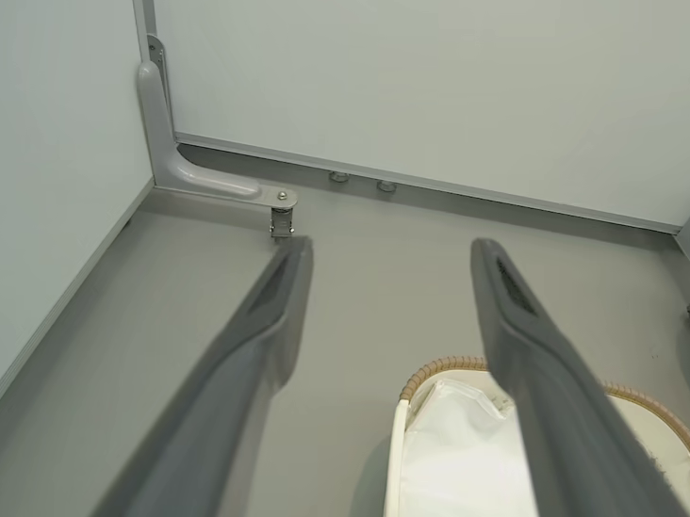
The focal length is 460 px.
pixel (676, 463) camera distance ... 423 millimeters
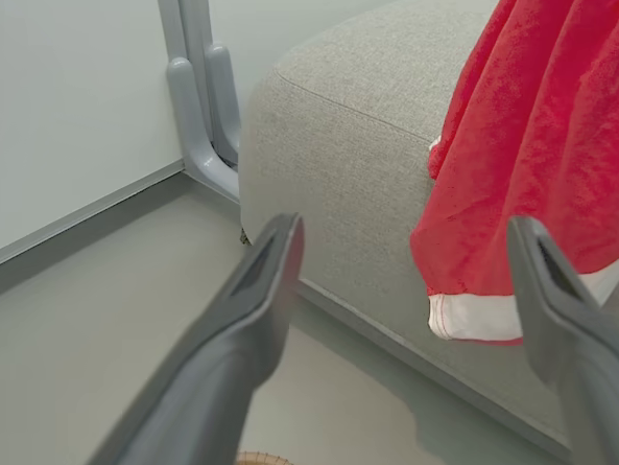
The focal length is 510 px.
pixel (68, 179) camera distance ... 699 millimeters
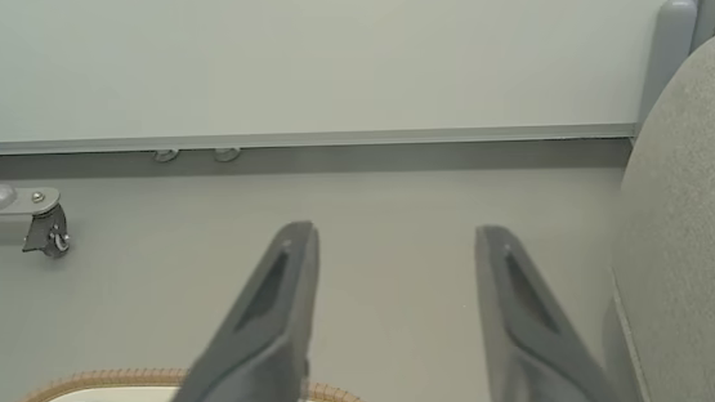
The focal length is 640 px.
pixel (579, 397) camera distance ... 76 millimeters
